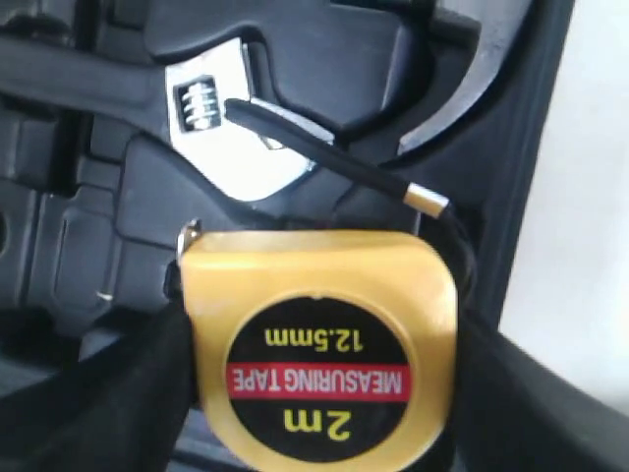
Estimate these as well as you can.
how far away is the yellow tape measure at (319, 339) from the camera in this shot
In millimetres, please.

approximately 95 millimetres

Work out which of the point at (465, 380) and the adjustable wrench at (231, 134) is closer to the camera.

the point at (465, 380)

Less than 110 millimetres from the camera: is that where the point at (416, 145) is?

no

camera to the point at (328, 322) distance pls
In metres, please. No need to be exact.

approximately 0.10 metres

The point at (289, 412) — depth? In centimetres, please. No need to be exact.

approximately 7 centimetres

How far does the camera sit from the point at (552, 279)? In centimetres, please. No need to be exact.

approximately 16 centimetres

